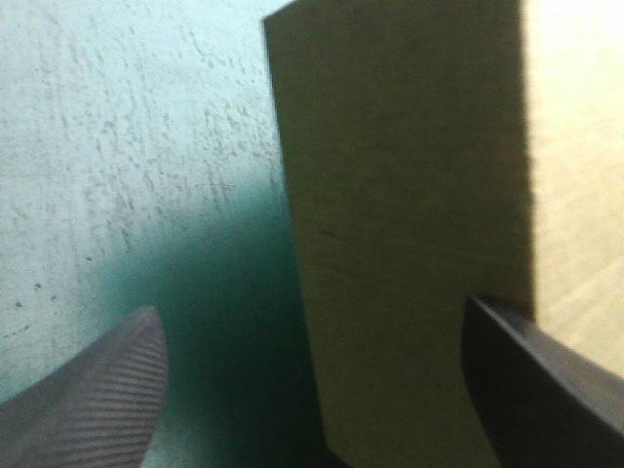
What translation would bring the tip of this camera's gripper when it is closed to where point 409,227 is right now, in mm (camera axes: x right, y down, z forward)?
(27, -26, 17)

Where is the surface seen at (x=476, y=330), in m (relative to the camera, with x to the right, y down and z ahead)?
(0.038, 0.027, 0.110)

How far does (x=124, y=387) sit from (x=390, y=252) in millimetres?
82

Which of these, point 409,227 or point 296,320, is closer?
point 409,227

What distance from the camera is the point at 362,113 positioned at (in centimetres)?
14.1

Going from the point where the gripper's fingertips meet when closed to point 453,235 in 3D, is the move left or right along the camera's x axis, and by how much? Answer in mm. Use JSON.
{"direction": "right", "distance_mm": 36}

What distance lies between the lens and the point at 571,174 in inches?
4.56

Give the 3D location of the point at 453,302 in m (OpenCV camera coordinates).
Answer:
(0.039, 0.025, 0.130)

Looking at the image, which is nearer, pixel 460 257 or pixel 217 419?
pixel 460 257

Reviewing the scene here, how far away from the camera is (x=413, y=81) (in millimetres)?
124

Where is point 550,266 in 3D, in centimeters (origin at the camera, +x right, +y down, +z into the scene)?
(5.6, 1.3, 11.3)

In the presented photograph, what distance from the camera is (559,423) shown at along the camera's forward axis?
7.8cm

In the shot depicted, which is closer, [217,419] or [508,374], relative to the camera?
[508,374]

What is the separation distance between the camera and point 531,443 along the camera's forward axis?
3.46 inches

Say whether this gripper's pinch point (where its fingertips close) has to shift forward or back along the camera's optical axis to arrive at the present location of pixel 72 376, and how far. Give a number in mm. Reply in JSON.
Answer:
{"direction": "back", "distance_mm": 35}

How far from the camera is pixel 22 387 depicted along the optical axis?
0.25m

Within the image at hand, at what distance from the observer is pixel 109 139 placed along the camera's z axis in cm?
31.5

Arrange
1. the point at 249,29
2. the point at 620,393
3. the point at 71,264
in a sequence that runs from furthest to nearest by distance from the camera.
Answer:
the point at 249,29 > the point at 71,264 > the point at 620,393

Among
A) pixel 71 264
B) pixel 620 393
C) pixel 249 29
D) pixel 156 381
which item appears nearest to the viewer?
pixel 620 393

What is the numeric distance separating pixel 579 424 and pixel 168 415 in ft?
0.84

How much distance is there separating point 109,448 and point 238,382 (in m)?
0.23

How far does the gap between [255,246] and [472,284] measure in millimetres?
234

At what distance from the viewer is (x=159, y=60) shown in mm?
351

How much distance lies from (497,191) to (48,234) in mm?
255

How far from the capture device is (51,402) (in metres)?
0.08

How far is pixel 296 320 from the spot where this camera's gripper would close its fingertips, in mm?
227

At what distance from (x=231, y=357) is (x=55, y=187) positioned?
0.490 feet
